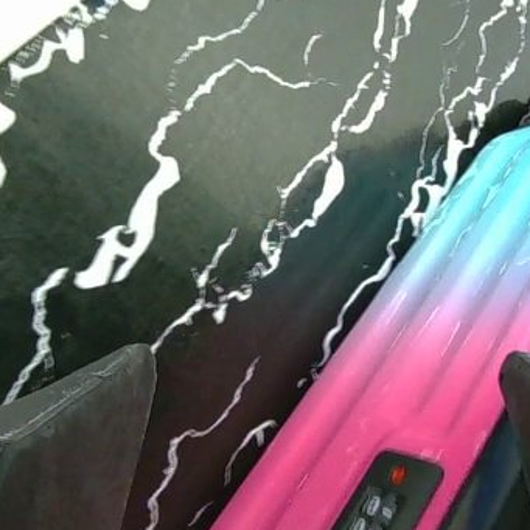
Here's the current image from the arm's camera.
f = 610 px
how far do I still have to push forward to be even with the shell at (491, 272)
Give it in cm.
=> In the pointing direction, the distance still to close between the jaws and the shell at (491, 272) is 7 centimetres.
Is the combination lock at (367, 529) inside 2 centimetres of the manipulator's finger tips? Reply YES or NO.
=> NO.
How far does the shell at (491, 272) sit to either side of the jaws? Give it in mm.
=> To be in line with the shell at (491, 272), the fingertips should slide 57 millimetres to the right.
